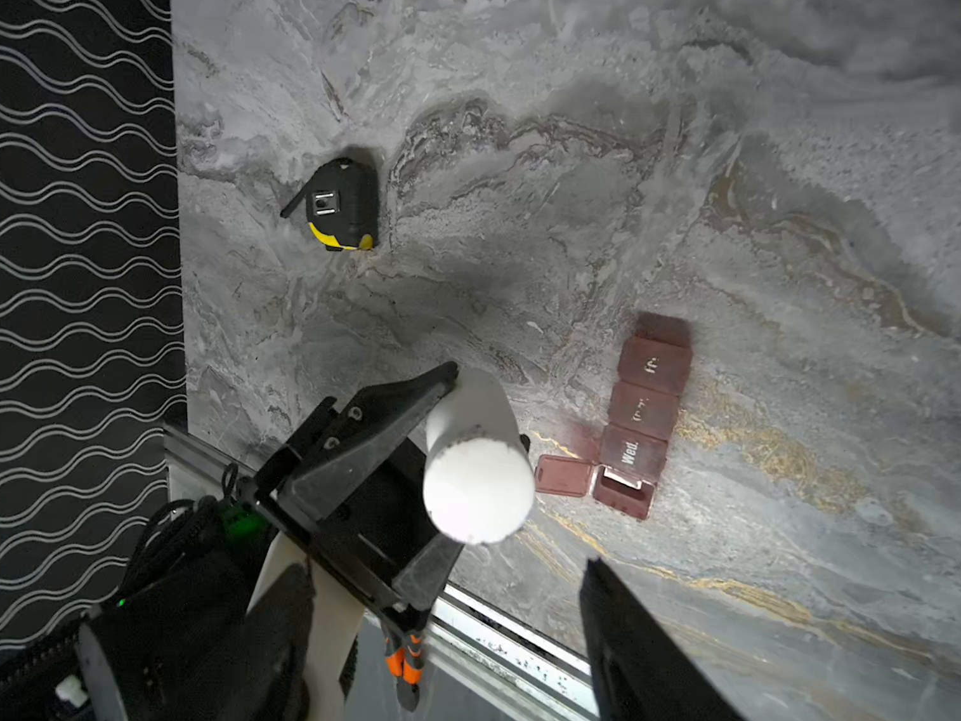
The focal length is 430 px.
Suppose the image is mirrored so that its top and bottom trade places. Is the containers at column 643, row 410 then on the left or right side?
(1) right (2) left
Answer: (1)
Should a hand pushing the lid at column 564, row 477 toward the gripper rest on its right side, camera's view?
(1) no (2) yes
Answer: (2)
